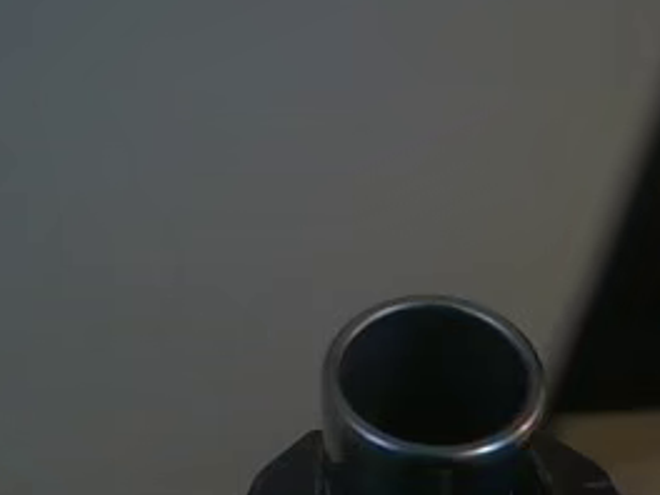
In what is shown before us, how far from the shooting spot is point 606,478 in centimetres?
8.3

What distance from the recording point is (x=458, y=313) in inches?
3.08

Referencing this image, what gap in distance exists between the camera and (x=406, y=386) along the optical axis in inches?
3.14

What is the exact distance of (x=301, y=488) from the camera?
0.273ft

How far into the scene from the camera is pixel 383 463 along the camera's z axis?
70 mm
